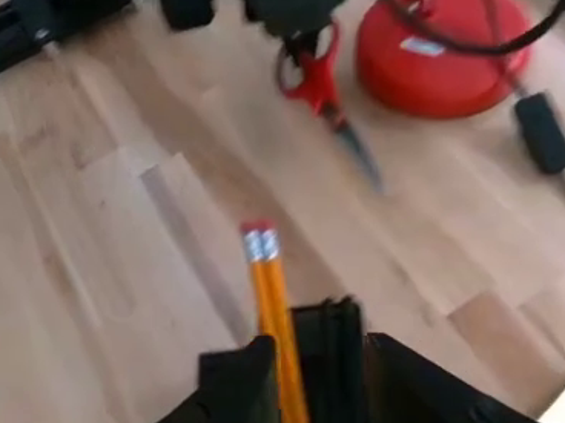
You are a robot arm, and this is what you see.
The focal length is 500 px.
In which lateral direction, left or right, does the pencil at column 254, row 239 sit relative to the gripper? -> left
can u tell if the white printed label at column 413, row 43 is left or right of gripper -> right
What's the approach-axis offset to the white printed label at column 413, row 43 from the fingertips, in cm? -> 36.7 cm
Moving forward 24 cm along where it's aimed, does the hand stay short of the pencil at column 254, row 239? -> no
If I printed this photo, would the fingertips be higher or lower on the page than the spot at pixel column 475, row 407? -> higher
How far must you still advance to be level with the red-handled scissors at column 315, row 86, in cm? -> 35.4 cm
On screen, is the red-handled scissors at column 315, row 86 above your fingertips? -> yes
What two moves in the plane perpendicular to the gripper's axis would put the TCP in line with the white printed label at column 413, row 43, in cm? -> 10.3 cm right; 8.7 cm up
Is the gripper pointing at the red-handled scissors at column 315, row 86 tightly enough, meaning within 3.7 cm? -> no
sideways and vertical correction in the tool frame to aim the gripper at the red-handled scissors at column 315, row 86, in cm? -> 2.0 cm right; 5.3 cm up
